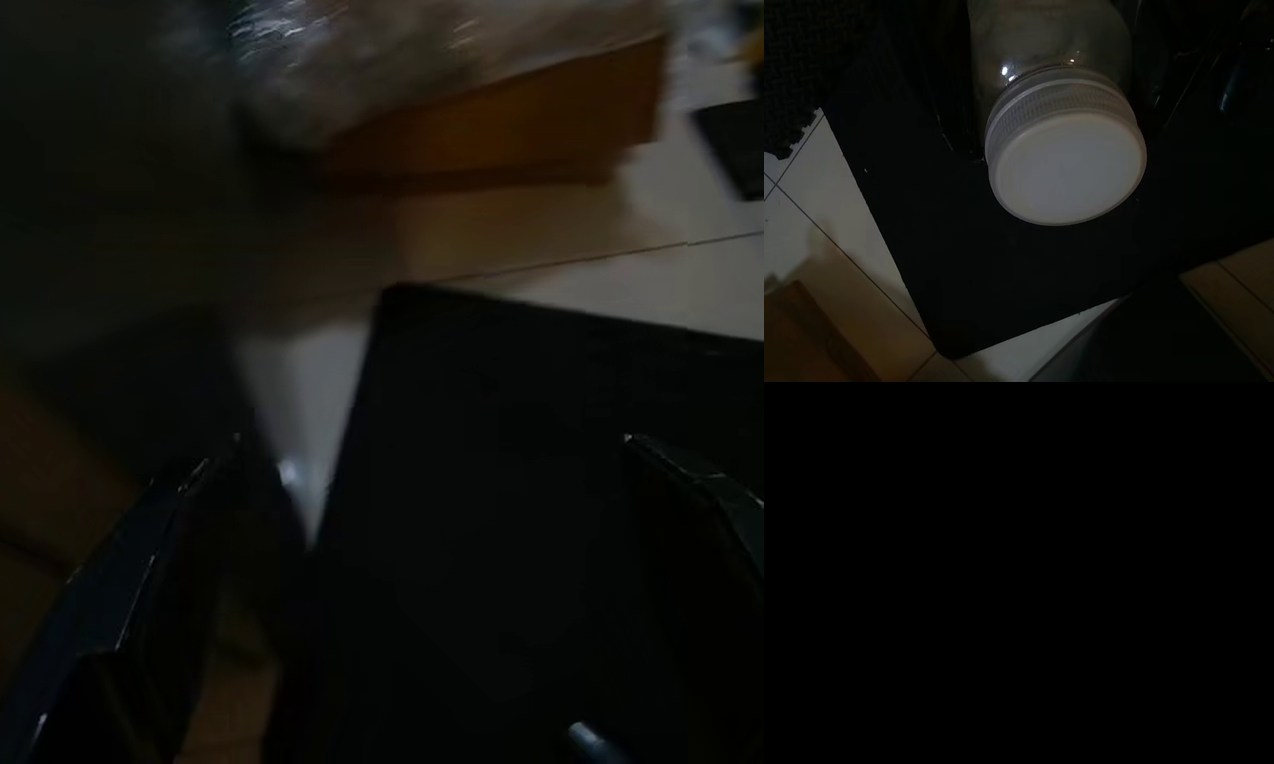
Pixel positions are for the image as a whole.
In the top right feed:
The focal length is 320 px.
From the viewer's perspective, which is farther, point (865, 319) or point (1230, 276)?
point (865, 319)

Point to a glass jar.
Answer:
(1047,48)

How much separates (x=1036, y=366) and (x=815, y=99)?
0.800 m

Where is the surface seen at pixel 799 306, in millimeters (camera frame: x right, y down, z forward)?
(-553, 274, 788)

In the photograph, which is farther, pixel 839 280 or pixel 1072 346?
pixel 839 280

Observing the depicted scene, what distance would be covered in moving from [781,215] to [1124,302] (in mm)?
868

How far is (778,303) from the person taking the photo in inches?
27.17

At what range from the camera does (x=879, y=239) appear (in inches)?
30.27

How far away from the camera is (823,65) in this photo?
682 mm

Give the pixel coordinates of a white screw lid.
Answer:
(1066, 155)

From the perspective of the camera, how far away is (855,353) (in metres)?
0.809

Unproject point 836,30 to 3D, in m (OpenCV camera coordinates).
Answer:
(-0.382, -0.351, 0.652)

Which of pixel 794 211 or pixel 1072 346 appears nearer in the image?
pixel 1072 346

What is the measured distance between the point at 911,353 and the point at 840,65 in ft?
2.315

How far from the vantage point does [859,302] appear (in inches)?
31.59

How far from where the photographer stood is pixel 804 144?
2.555 feet

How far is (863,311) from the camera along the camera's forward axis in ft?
2.631

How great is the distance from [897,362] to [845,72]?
28.16 inches

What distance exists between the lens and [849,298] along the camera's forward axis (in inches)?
31.79
